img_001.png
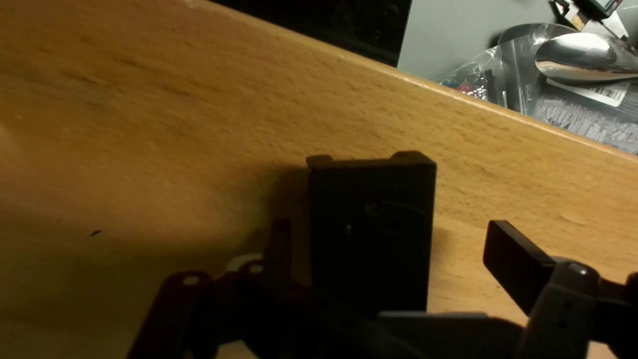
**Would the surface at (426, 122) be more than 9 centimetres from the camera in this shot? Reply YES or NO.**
YES.

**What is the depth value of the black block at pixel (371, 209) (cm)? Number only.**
14.7

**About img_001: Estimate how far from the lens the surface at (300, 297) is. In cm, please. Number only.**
9.3

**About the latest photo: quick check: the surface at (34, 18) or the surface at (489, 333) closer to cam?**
surface at (489, 333)

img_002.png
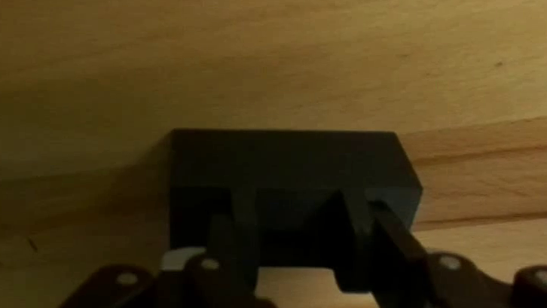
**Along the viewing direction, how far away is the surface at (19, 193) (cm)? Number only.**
19.9

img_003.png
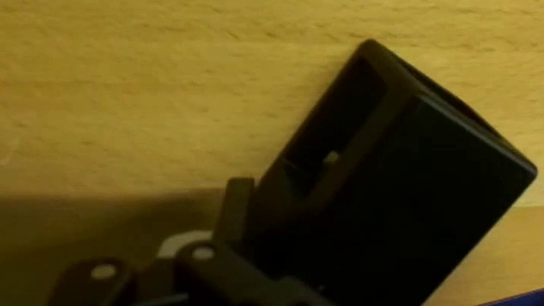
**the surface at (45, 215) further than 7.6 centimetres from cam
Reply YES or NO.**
YES.

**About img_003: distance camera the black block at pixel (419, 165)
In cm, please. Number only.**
14.1

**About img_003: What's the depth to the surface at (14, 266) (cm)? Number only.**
18.6

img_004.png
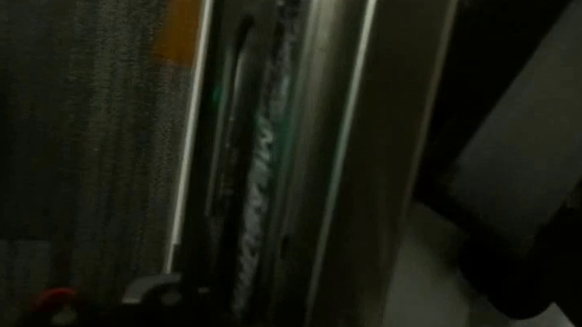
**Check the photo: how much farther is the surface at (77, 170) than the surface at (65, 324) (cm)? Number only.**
83.3

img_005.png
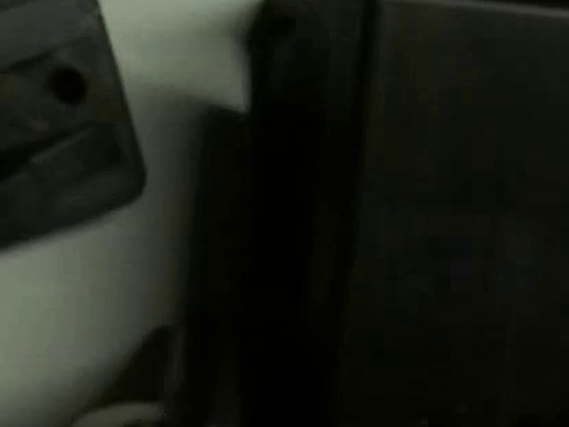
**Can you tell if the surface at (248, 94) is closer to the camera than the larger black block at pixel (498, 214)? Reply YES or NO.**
NO.

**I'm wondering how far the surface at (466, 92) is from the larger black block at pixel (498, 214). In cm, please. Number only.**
1.6

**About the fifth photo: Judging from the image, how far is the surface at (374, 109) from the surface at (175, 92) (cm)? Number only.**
4.6

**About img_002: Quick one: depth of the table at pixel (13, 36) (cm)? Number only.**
16.0

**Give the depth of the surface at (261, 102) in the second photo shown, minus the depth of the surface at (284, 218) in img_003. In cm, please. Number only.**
2.9

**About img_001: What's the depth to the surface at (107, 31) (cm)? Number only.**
14.8

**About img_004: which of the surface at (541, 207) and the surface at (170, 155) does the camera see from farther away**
surface at (170, 155)

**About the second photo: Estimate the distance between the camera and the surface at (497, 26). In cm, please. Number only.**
17.5

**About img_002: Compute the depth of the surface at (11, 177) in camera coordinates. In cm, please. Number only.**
19.4

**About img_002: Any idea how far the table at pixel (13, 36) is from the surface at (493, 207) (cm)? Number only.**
18.3

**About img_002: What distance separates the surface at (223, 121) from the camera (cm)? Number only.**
18.7

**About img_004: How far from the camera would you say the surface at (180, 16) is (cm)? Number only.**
92.4

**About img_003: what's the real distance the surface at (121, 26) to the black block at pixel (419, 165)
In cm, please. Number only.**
8.9

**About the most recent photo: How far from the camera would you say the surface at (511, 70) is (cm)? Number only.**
12.6

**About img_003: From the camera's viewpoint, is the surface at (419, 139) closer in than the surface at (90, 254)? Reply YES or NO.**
YES.

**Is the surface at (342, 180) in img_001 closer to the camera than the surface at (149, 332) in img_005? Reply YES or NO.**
YES.

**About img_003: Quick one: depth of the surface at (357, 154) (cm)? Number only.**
14.2

